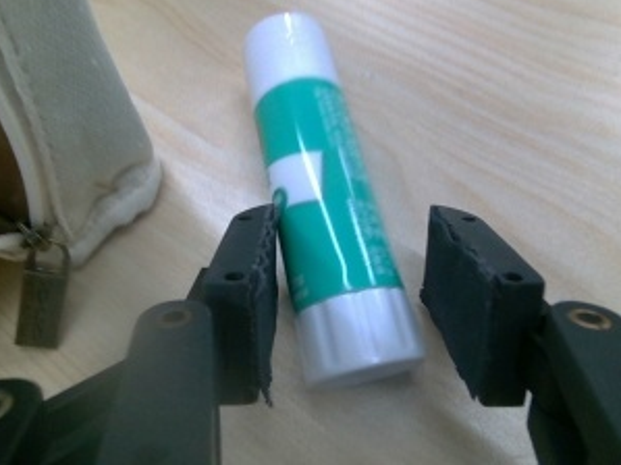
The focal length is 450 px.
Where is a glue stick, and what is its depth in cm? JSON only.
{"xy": [358, 331], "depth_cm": 8.9}
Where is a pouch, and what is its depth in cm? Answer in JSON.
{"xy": [17, 167], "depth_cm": 8.9}
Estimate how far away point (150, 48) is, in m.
0.160
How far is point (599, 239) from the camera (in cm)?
11.9
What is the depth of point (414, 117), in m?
0.141
